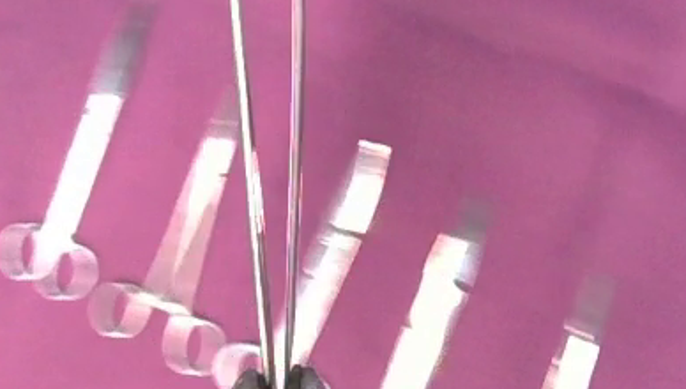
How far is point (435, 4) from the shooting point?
0.34 m

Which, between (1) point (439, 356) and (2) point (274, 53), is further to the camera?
(2) point (274, 53)

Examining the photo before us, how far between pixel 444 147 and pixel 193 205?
125 mm

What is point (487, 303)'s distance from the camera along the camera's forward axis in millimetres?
330

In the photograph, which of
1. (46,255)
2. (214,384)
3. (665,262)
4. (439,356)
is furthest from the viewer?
(46,255)

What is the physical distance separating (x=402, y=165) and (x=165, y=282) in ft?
0.43

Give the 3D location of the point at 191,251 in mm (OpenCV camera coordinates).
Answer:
(-75, 29, 373)

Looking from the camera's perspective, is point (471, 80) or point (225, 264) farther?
point (225, 264)

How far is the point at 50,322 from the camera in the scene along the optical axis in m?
0.40

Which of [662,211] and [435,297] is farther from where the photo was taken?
[435,297]

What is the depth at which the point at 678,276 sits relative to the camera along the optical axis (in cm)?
30.8

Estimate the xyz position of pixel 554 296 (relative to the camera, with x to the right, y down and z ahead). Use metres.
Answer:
(0.088, 0.043, 0.322)

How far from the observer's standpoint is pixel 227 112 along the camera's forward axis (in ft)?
1.22

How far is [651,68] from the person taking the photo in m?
0.32

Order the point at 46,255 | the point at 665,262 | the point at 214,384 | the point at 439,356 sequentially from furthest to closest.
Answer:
the point at 46,255 → the point at 214,384 → the point at 439,356 → the point at 665,262

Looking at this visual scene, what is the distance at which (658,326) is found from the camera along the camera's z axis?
1.013 ft

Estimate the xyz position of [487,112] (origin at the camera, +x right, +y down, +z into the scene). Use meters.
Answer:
(0.061, -0.034, 0.336)

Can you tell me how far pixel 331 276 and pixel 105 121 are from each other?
0.478 feet

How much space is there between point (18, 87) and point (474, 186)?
0.25m

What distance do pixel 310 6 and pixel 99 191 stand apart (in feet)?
0.47

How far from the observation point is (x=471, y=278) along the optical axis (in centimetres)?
33.2

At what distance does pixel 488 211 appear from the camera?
332mm
